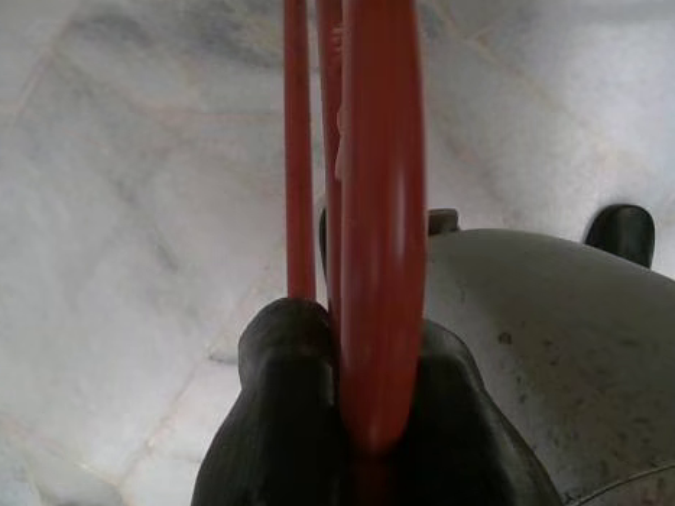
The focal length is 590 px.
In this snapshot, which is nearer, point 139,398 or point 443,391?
point 443,391

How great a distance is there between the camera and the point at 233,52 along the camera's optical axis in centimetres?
61.1

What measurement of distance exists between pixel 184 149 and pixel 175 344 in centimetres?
21.3

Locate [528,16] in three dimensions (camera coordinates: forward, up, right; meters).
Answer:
(0.607, 0.234, 0.188)

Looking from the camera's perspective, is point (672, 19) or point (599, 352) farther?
point (672, 19)

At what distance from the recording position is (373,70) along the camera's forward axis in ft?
0.205

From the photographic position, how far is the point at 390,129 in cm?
6.2

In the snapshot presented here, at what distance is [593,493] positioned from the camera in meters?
0.102

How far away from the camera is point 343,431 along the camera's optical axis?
63mm

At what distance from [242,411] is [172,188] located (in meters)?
0.589

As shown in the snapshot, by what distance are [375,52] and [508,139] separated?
586 mm

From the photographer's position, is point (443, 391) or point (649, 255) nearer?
point (443, 391)

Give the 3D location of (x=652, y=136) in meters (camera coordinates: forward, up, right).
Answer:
(0.620, 0.117, 0.316)

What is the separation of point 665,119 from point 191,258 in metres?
0.505

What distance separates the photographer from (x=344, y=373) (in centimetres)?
6.3

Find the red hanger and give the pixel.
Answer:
[373, 190]

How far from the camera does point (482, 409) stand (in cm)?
6.5

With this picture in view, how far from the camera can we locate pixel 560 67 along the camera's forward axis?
612 mm
